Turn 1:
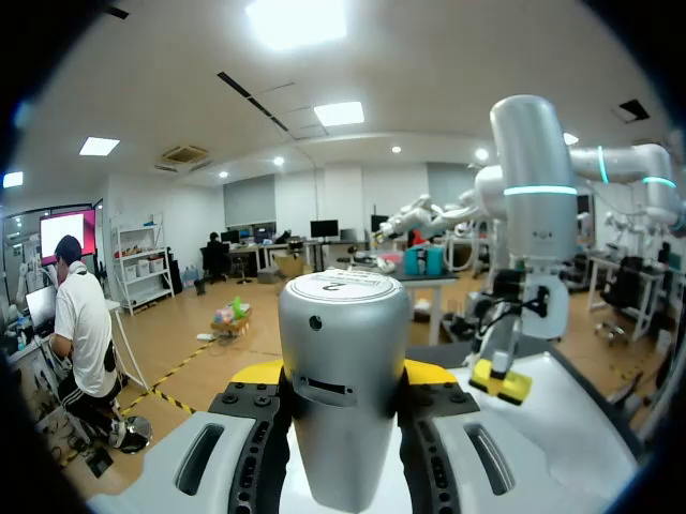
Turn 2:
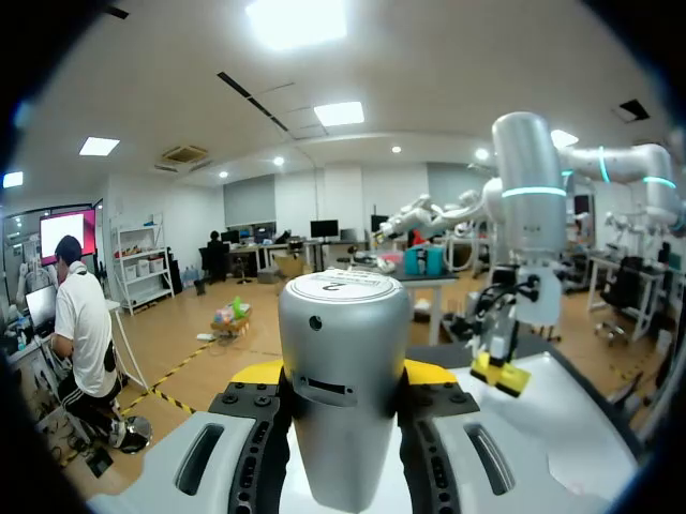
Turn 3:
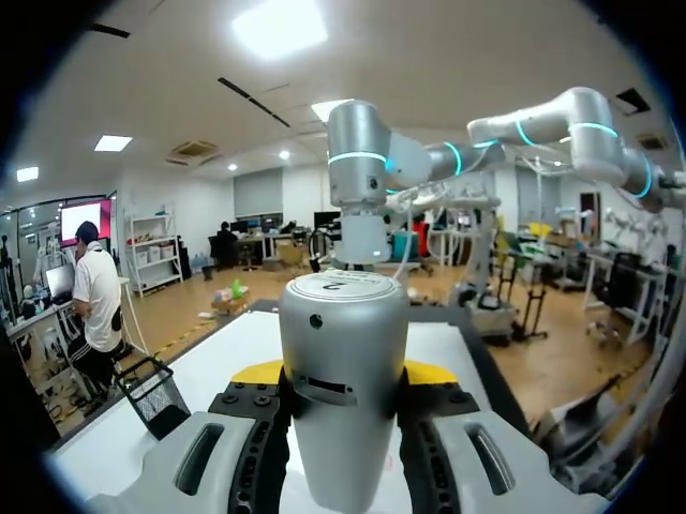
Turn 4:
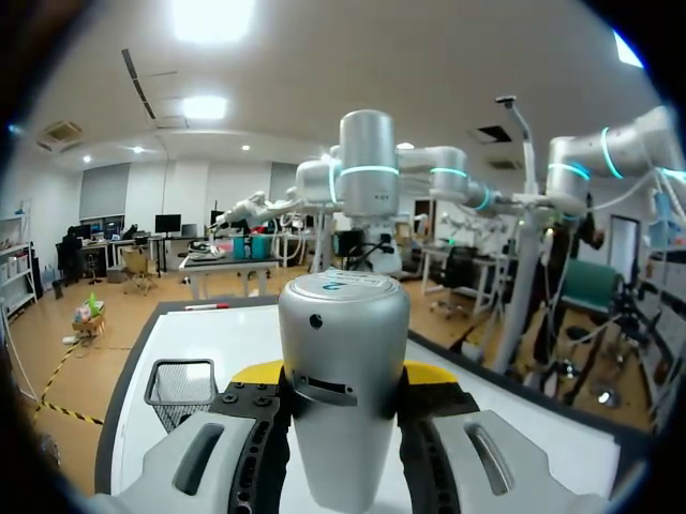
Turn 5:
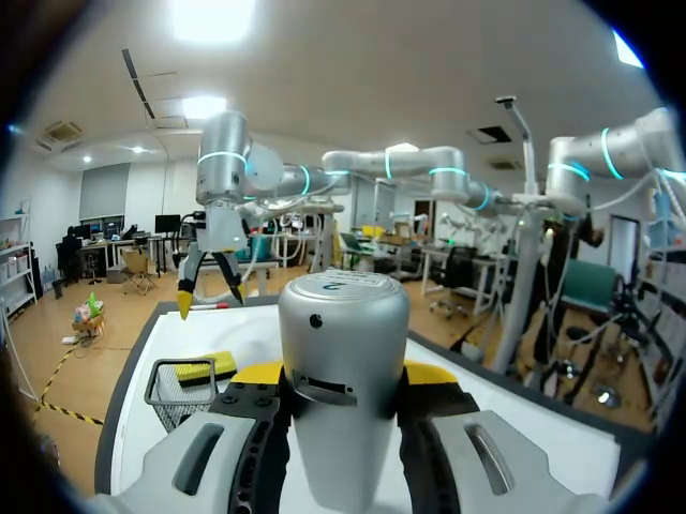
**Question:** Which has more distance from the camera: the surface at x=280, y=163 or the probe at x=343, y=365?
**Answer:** The surface at x=280, y=163, it's more distant.

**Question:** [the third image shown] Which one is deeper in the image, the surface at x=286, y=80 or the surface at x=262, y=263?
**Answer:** My answer is the surface at x=262, y=263.

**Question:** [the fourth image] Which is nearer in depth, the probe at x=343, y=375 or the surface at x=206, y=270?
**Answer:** The probe at x=343, y=375 sits closer.

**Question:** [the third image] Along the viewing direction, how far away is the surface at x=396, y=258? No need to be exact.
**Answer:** 1.5 metres or so.

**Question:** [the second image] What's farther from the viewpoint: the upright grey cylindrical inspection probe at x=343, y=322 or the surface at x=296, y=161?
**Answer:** The more distant is the surface at x=296, y=161.

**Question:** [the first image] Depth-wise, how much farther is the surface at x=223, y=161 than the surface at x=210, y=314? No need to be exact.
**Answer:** 0.8 metres farther.

